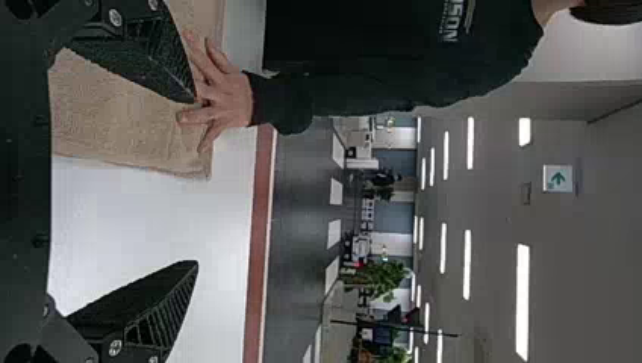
Operator: Please compute the straight-line distance between the towel near [114, 120] and the spot at [121, 269]. A rough figure will do. Tell me briefly.
Robot: Straight line: 0.15 meters.
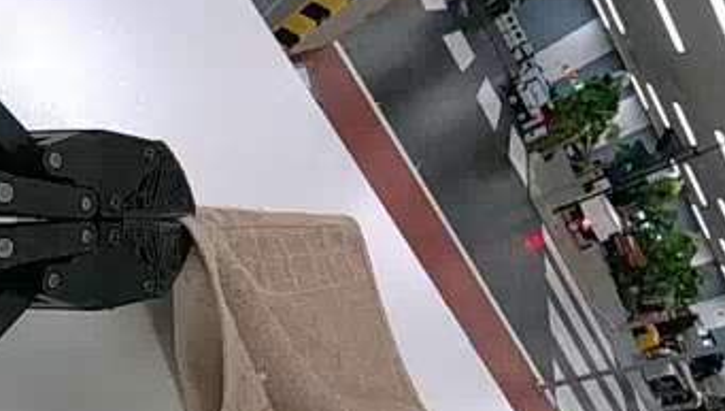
Operator: Please compute the straight-line distance between the spot at [368, 90] and the towel near [313, 318]. A rough figure will do. Tell me briefly.
Robot: Straight line: 2.91 meters.
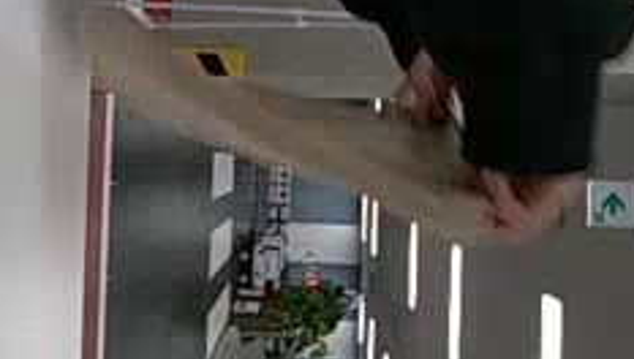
Operator: Please compute the straight-line distance between the spot at [238, 316] and the green exit sign near [616, 205]. A rough figure will do. Tell me briefly.
Robot: Straight line: 6.48 meters.
